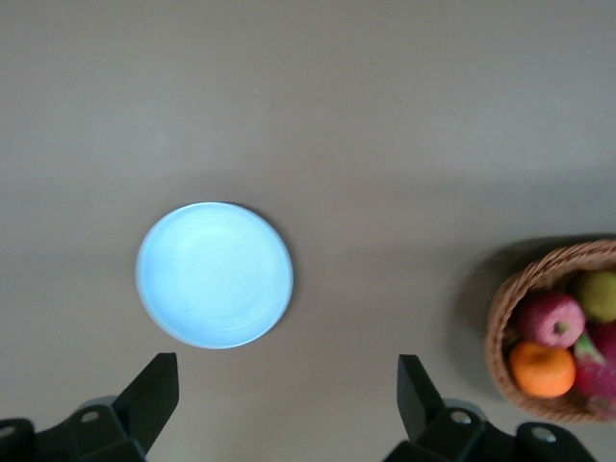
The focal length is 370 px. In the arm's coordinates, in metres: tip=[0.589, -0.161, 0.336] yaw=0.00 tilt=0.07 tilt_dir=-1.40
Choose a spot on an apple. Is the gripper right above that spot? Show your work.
Apple: at (551, 320)
Going straight down, the gripper lands at: (300, 241)
Gap right in the image ≈ 0.293 m
Gap up in the image ≈ -0.084 m
Image right, in the arm's axes = (cos(yaw), sin(yaw)) = (cos(0.00), sin(0.00)) = (1.000, 0.000)
Image up, in the arm's axes = (-sin(yaw), cos(yaw)) = (0.000, 1.000)
Move = gap right × image right + gap up × image up = 0.293 × (1.000, 0.000) + (-0.084) × (0.000, 1.000) = (0.293, -0.084) m
Goal = tip + move = (0.589, -0.161) + (0.293, -0.084) = (0.882, -0.245) m
Length of the move = √(0.293² + (-0.084)²) = 0.305 m
Lined up (within 0.02 m)? 0.305 ≥ 0.02, so no
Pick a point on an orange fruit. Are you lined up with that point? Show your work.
Orange fruit: at (542, 370)
Going straight down, the gripper lands at: (300, 241)
Gap right in the image ≈ 0.299 m
Gap up in the image ≈ -0.156 m
Image right, in the arm's axes = (cos(yaw), sin(yaw)) = (cos(0.00), sin(0.00)) = (1.000, 0.000)
Image up, in the arm's axes = (-sin(yaw), cos(yaw)) = (0.000, 1.000)
Move = gap right × image right + gap up × image up = 0.299 × (1.000, 0.000) + (-0.156) × (0.000, 1.000) = (0.299, -0.156) m
Goal = tip + move = (0.589, -0.161) + (0.299, -0.156) = (0.888, -0.317) m
Length of the move = √(0.299² + (-0.156)²) = 0.337 m
Lined up (within 0.02 m)? 0.337 ≥ 0.02, so no
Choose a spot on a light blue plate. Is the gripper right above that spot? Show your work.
Light blue plate: at (215, 271)
Going straight down, the gripper lands at: (300, 241)
Gap right in the image ≈ -0.115 m
Gap up in the image ≈ -0.040 m
Image right, in the arm's axes = (cos(yaw), sin(yaw)) = (cos(0.00), sin(0.00)) = (1.000, 0.000)
Image up, in the arm's axes = (-sin(yaw), cos(yaw)) = (0.000, 1.000)
Move = gap right × image right + gap up × image up = -0.115 × (1.000, 0.000) + (-0.040) × (0.000, 1.000) = (-0.115, -0.040) m
Goal = tip + move = (0.589, -0.161) + (-0.115, -0.040) = (0.474, -0.201) m
Length of the move = √((-0.115)² + (-0.040)²) = 0.122 m
Lined up (within 0.02 m)? 0.122 ≥ 0.02, so no
